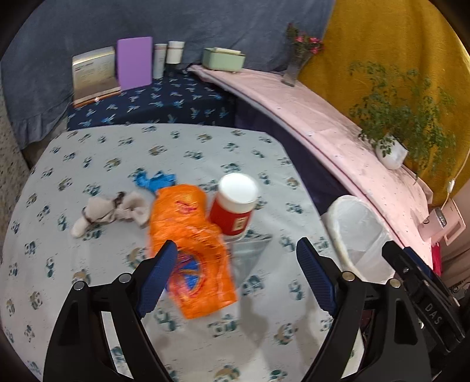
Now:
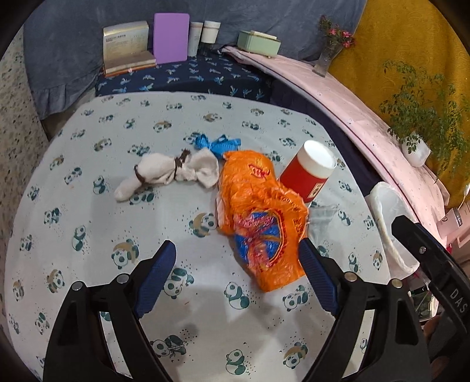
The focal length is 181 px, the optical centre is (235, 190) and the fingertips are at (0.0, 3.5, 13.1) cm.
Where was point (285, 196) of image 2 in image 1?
[198, 234]
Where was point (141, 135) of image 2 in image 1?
[95, 174]
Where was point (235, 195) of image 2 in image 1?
[157, 234]
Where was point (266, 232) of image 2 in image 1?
[185, 267]
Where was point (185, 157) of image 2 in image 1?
[121, 199]
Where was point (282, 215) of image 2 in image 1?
[197, 252]
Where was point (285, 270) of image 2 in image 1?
[207, 300]
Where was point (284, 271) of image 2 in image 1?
[206, 302]
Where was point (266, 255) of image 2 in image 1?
[186, 288]
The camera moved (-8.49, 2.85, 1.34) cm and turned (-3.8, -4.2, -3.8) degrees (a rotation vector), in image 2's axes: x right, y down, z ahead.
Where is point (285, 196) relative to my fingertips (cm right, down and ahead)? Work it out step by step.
Same point in image 1: (198, 234)
Lens distortion: small
Corrected for the turn = (198, 234) rotated by (3.8, 4.2, 3.8) degrees = (210, 219)
Parallax in x = 210 - 285 = -75 px
Pixels from centre = 210 - 235 = -25 px
Depth = (focal length × move right - pixels from centre × move ahead) / parallax = (181 × (-8.49) - (-25) × 1.34) / (-75) = (-1536.69 - (-33.5)) / (-75) = -1503.19 / (-75) = 20.0 cm
Right of the camera ≈ 5.7 cm
Down from the camera ≈ 0.6 cm
Offset = (right, down, depth) - fingertips = (5.7, 0.6, 20.0) - (0.0, 3.5, 13.1) = (5.7, -2.9, 6.9) cm
Would the fingertips close on that exact spot? no
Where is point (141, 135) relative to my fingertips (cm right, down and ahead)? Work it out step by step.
Same point in image 1: (95, 174)
Lens distortion: too large to triangulate
Depth ≈ 27.2 cm
Right of the camera ≈ -16.3 cm
Down from the camera ≈ -9.6 cm
Offset = (right, down, depth) - fingertips = (-16.3, -9.6, 27.2) - (0.0, 3.5, 13.1) = (-16.3, -13.1, 14.1) cm
Would the fingertips close on that exact spot? no
